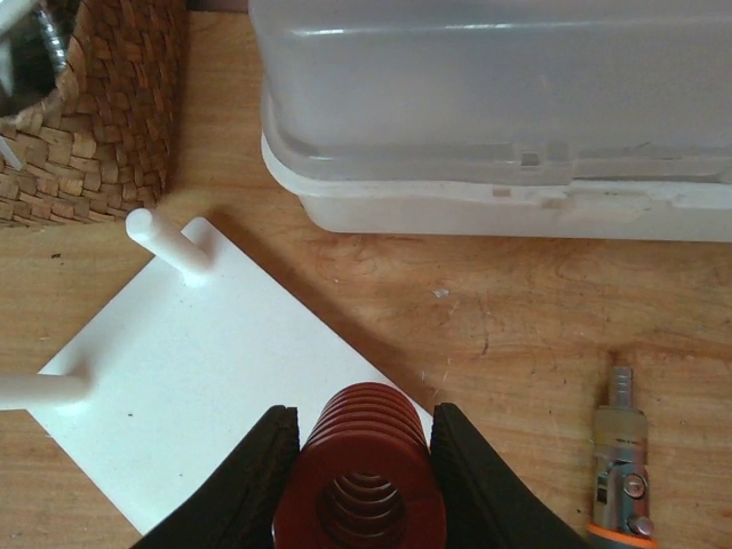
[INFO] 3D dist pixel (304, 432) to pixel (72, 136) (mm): 154
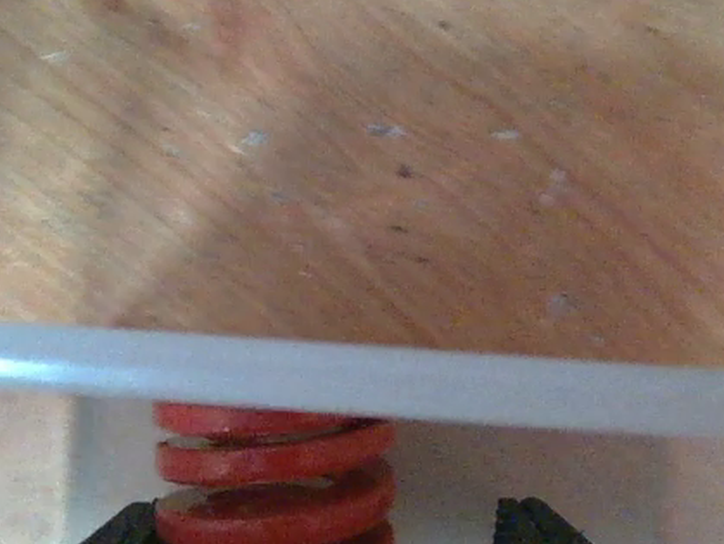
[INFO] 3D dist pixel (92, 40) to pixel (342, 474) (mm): 76
